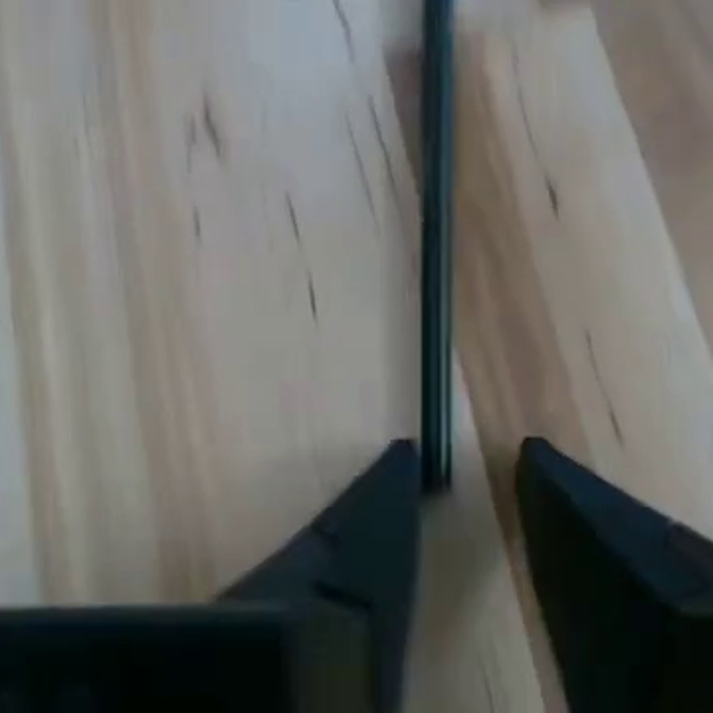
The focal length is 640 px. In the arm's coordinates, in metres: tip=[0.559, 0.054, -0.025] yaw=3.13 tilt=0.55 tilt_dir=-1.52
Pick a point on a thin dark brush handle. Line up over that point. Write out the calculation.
Thin dark brush handle: at (436, 238)
Where the gripper would land: (479, 465)
Error right in the image ≈ -0.006 m
Error up in the image ≈ 0.041 m
Image right, in the arm's axes = (cos(yaw), sin(yaw)) = (cos(3.13), sin(3.13)) = (-1.000, 0.012)
Image up, in the arm's axes = (-sin(yaw), cos(yaw)) = (-0.012, -1.000)
Move = error right × image right + error up × image up = -0.006 × (-1.000, 0.012) + 0.041 × (-0.012, -1.000) = (0.006, -0.041) m
Goal = tip + move = (0.559, 0.054) + (0.006, -0.041) = (0.565, 0.013) m
Length of the move = √(0.006² + (-0.041)²) = 0.041 m
Lined up already (within 0.02 m)? 0.041 ≥ 0.02, so no
